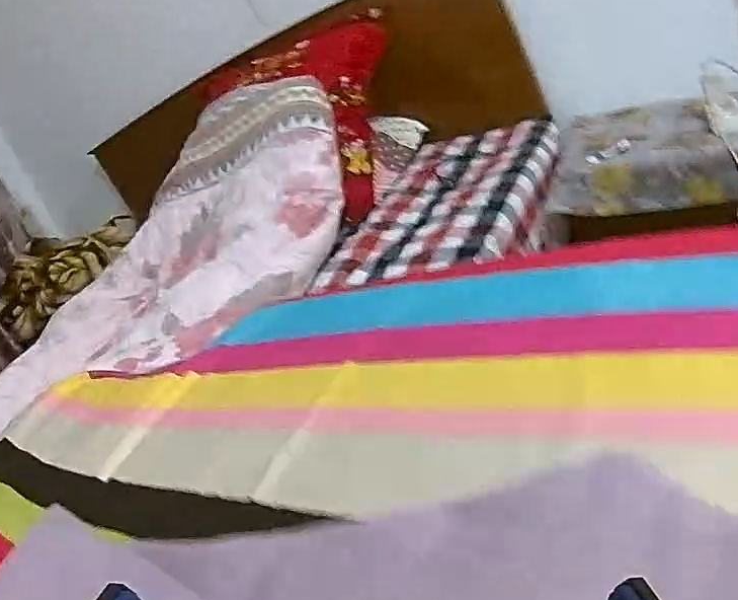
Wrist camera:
pixel (701,328) camera range	0.300 m
more remote of pixel (734,274) and pixel (117,460)	pixel (117,460)
farther from lens, pixel (689,163) or pixel (551,491)	pixel (689,163)
pixel (701,328) ↔ pixel (117,460) distance	0.425 m
farther from viewpoint pixel (164,373) vs pixel (456,223)	pixel (456,223)
